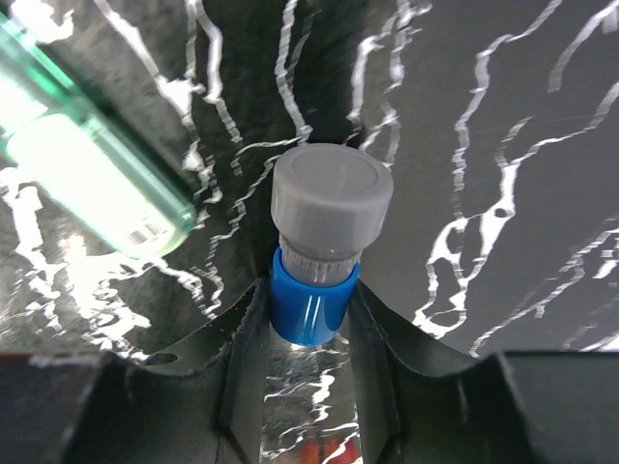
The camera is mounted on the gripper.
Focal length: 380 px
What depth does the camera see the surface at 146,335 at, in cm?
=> About 16.4 centimeters.
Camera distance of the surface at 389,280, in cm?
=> It's roughly 15.8 centimeters from the lens.
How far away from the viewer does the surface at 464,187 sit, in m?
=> About 0.131 meters from the camera.
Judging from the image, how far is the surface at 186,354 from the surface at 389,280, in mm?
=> Somewhere around 100 millimeters.
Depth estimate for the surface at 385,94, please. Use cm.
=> 10.7 centimeters, roughly.
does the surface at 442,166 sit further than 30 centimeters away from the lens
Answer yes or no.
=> no
